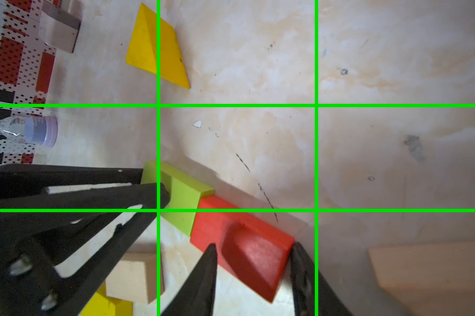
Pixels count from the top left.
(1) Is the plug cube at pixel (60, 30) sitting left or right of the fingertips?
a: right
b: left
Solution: b: left
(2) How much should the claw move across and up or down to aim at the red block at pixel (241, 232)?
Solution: 0.2 inches left and 0.4 inches up
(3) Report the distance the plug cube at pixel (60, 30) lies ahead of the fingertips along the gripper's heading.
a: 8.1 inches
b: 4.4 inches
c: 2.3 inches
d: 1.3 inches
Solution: a: 8.1 inches
